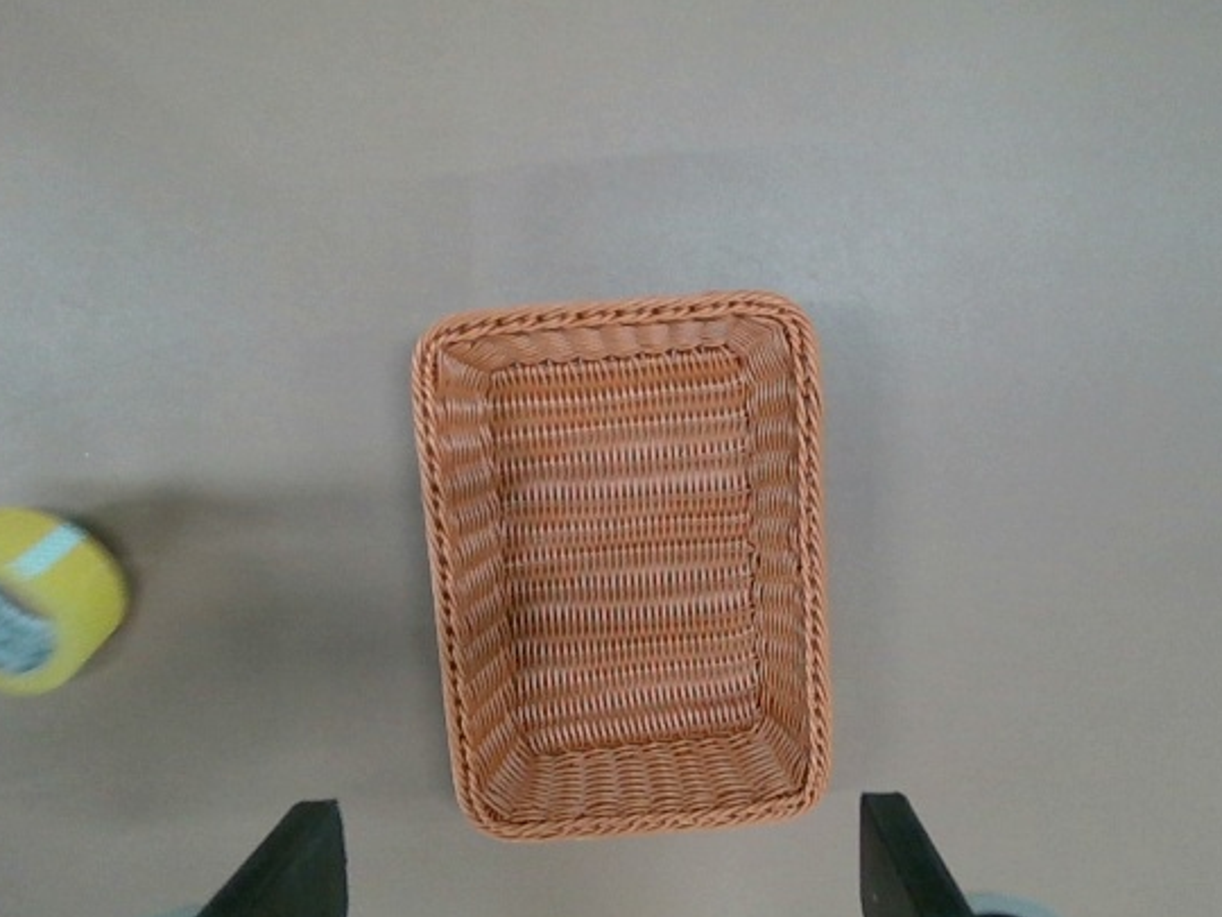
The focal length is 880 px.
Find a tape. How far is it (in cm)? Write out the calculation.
Position in the image: (23, 601)
Opposite edges: (30, 508), (30, 693)
Size in the image = 693 - 508 = 185 px
Real size: about 12.0 cm
Depth = focal length * real size / size in the image = 880 * 12.0 / 185 = 57.1 cm
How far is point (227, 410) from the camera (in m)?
0.579
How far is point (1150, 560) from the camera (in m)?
0.598
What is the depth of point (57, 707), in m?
0.606
